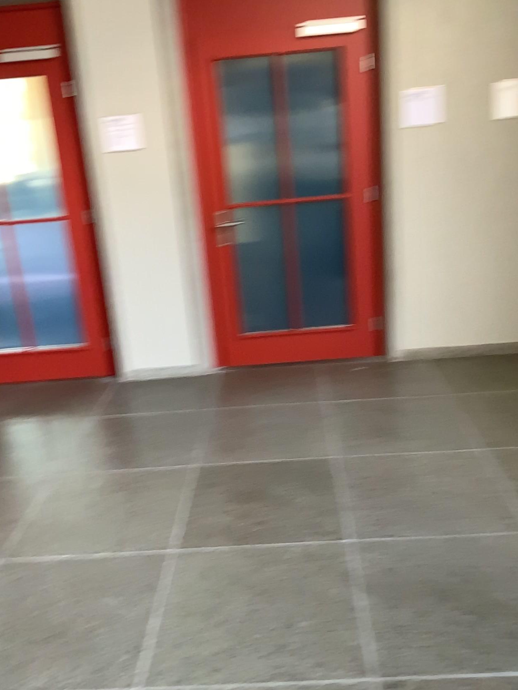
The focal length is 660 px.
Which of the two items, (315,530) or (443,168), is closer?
(315,530)

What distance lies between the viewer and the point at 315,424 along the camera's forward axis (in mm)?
3618

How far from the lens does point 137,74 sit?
394 centimetres

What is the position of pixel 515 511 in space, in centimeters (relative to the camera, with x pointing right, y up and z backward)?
(104, -67, -268)

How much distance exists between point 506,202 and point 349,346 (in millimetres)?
1365

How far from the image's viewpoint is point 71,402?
4.19m

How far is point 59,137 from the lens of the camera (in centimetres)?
413

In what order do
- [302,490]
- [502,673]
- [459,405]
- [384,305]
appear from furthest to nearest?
[384,305] → [459,405] → [302,490] → [502,673]

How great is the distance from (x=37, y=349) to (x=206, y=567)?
2713mm

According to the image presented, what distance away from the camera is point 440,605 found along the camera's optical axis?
222cm

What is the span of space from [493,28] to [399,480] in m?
2.74

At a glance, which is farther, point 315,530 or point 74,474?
point 74,474

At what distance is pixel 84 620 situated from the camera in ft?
7.47

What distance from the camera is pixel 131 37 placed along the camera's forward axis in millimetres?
3876

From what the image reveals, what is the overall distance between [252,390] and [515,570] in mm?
2107

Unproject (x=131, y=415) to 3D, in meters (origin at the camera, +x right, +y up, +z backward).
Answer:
(-0.76, -0.41, -3.94)

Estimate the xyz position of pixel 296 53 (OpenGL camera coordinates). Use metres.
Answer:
(0.23, 1.78, -3.96)

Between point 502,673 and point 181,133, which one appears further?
point 181,133

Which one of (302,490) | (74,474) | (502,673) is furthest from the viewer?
(74,474)

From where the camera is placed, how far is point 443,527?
2616mm

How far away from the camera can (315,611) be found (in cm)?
223

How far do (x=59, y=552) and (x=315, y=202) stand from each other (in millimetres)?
2607

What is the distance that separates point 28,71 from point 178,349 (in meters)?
1.98
